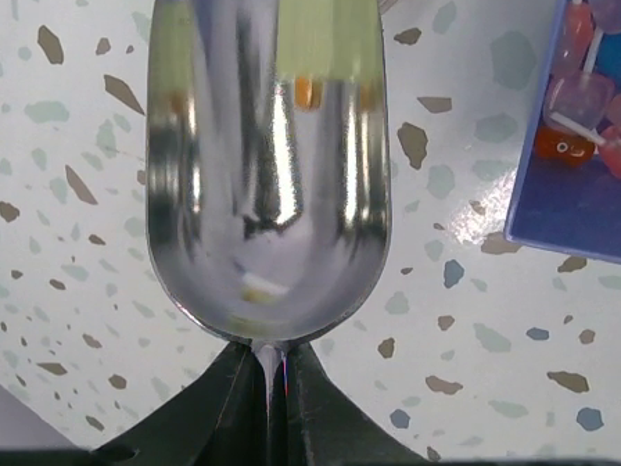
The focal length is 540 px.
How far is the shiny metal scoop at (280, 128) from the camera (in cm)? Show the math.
Physical size: about 5.5 cm
Edge pixels: (147, 128), (387, 128)
Apparent size = 387 - 147 = 240 px
Distance = focal length * physical size / apparent size = 540 * 5.5 / 240 = 12.4 cm
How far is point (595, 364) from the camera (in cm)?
25.0
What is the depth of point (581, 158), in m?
0.19
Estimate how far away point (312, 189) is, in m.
0.12
